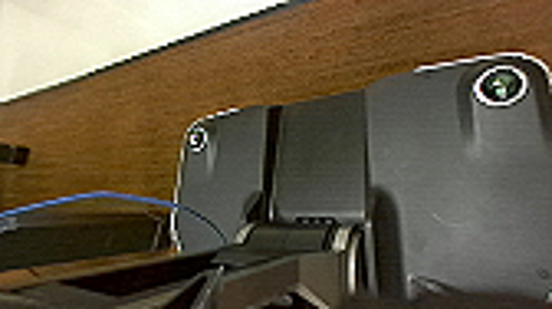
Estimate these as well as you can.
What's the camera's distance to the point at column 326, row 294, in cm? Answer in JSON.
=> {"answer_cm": 32.6}
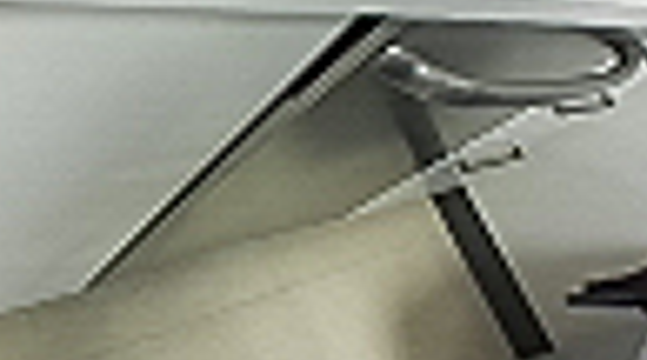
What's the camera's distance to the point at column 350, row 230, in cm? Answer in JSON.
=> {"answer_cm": 156.1}
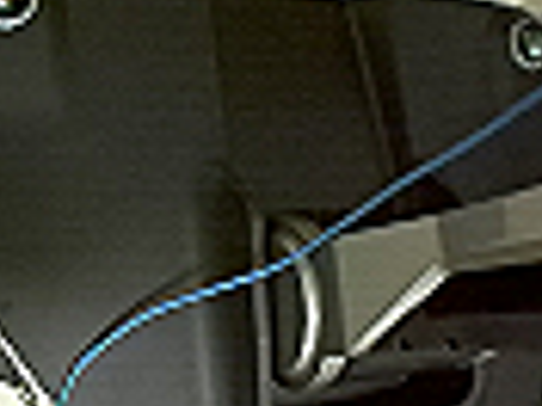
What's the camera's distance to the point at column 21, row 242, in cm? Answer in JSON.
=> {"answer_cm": 37.9}
